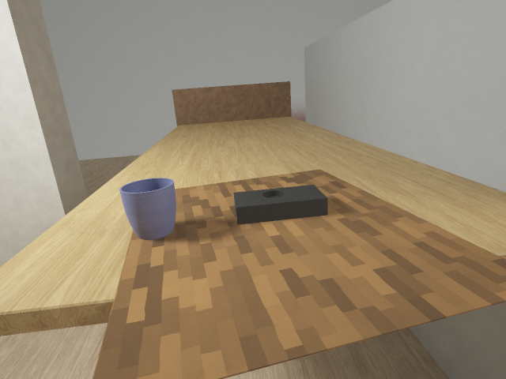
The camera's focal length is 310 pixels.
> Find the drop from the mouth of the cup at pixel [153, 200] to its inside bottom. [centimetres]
7 cm
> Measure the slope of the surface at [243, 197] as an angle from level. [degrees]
0 degrees
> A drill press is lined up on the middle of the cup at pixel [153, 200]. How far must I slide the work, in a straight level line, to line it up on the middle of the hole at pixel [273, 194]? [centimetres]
19 cm
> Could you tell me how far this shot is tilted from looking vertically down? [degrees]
72 degrees
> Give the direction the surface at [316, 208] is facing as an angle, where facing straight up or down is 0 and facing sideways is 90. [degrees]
90 degrees
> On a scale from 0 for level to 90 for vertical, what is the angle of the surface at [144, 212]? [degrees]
85 degrees
